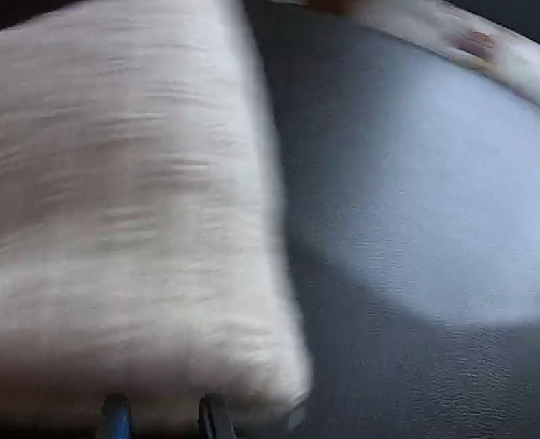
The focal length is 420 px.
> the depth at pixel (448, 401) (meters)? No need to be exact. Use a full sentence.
The camera is separated from pixel (448, 401) by 0.16 m.
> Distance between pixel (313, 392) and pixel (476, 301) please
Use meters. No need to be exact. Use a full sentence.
distance from pixel (313, 392) to pixel (476, 301) is roughly 0.11 m
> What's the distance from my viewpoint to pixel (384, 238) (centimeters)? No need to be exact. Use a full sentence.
Pixel (384, 238) is at a depth of 22 cm.
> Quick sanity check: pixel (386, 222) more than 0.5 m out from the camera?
nope
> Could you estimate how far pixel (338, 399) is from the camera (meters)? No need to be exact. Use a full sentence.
The range from the camera to pixel (338, 399) is 0.16 m.
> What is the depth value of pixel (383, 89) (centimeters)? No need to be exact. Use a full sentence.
Seen from the camera, pixel (383, 89) lies at a depth of 33 cm.
